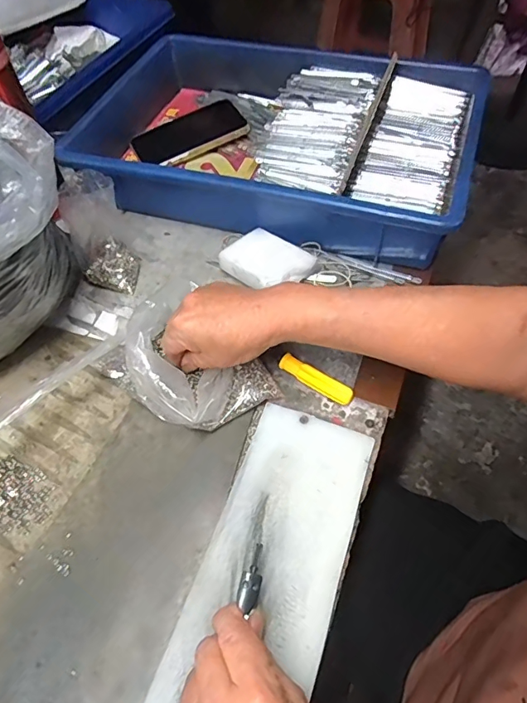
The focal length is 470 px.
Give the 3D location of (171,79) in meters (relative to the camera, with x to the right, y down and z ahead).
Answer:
(-0.129, -0.384, 0.663)

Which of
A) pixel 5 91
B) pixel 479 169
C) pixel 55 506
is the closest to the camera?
pixel 55 506

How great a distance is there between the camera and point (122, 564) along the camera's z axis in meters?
0.340

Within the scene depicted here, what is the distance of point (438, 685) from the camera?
1.076ft

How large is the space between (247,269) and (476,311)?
22.1 cm

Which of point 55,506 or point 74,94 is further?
point 74,94

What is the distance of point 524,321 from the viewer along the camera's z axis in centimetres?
29.8

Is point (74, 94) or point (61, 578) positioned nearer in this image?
point (61, 578)

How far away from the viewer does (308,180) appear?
52.9cm

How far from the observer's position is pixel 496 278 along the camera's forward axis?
50.88 inches

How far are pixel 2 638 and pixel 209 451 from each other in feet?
0.607

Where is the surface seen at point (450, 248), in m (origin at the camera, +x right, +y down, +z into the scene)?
(0.535, -0.295, 1.346)

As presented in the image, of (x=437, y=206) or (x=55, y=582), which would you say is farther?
(x=437, y=206)

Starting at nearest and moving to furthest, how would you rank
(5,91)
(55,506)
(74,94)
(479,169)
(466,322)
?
(466,322) → (55,506) → (5,91) → (74,94) → (479,169)

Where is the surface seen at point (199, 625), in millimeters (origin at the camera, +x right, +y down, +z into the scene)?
(-42, 178, 305)

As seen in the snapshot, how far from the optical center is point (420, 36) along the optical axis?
1.419 meters

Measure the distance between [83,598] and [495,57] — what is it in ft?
7.061

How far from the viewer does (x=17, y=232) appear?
30.6 cm

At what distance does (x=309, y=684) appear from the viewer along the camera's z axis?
284mm

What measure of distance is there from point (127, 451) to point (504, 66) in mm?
2060

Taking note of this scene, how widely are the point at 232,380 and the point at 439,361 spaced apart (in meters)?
0.168

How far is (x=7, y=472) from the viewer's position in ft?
1.242

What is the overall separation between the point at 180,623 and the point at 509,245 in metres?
1.356
